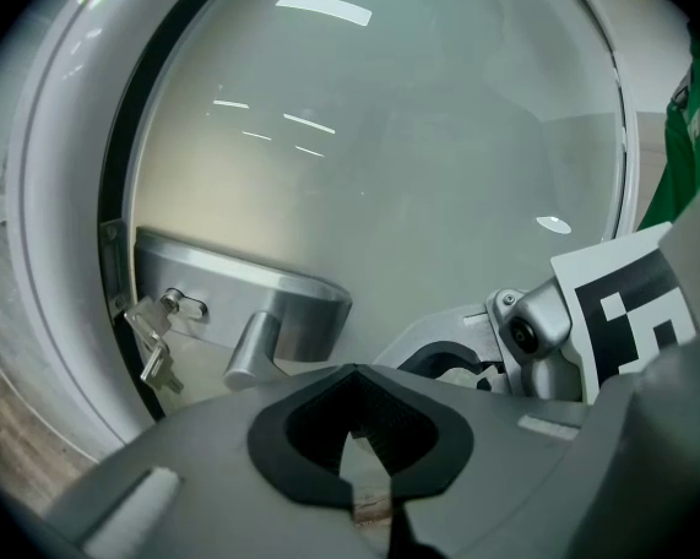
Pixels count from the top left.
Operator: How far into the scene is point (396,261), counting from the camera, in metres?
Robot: 0.155
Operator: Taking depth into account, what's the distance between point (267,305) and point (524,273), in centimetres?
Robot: 30.0
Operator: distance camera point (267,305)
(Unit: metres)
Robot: 0.143
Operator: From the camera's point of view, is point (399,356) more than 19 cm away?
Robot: Nope.
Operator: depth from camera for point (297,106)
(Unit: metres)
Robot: 0.098
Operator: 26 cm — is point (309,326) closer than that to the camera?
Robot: Yep.
